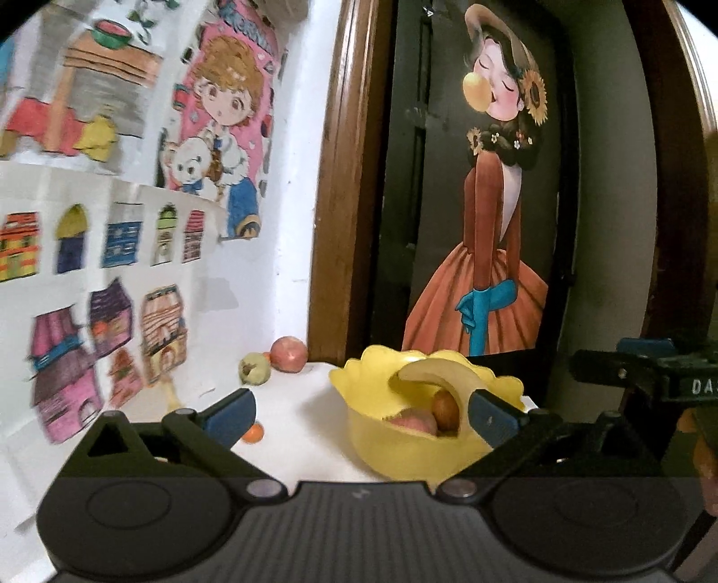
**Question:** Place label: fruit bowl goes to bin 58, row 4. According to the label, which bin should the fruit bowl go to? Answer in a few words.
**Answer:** Bin 58

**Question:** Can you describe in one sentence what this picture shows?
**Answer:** A black robot gripper faces a white surface with a yellow bowl of fruit and a few loose round fruits, with colorful drawings on the wall and a painting of a woman in an orange dress behind.

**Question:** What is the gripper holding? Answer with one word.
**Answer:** Nothing

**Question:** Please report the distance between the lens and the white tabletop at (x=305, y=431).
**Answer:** 407 millimeters

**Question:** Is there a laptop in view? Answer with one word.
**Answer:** No

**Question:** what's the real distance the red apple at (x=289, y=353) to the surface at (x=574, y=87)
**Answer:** 1767 millimeters

